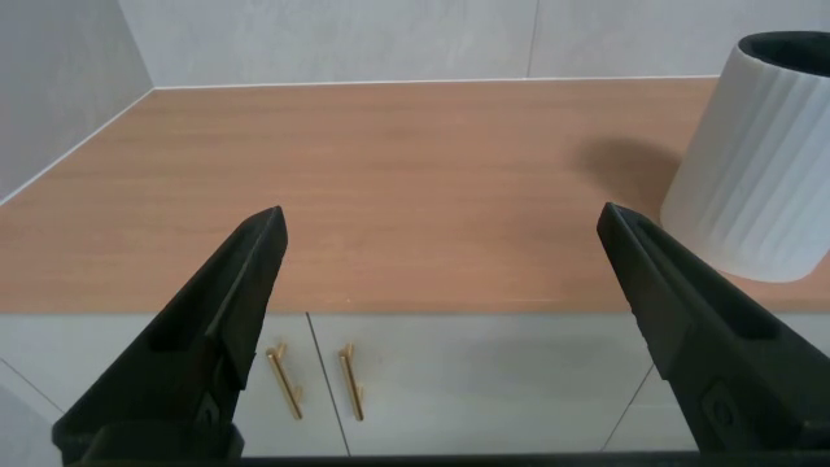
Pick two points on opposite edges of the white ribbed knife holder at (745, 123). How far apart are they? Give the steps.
True size ≈ 22.7 cm
Opposite edges: (745, 38), (745, 276)
Apparent size = 276 − 38 = 238 px
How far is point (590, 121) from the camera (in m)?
0.716
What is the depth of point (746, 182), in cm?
37.9
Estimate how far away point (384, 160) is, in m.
0.622
